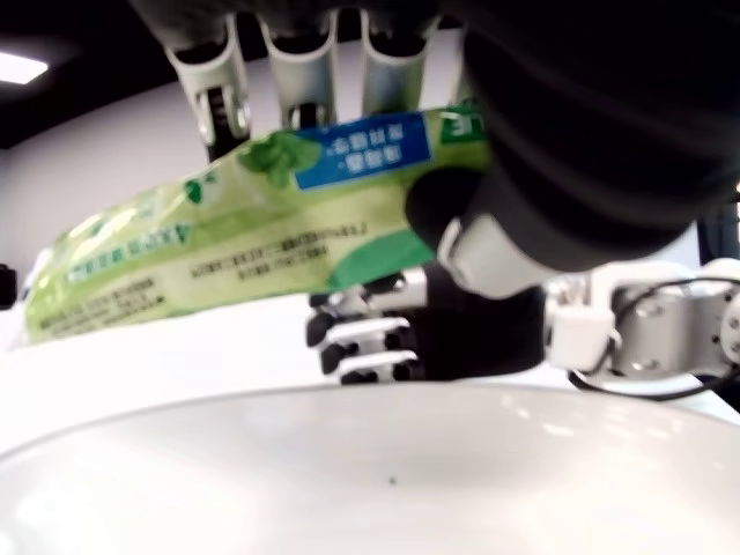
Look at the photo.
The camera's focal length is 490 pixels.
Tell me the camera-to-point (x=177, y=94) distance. 4.34 m
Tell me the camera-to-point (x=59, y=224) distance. 4.45 m
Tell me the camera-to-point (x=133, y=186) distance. 4.39 m
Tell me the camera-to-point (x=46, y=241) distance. 4.47 m
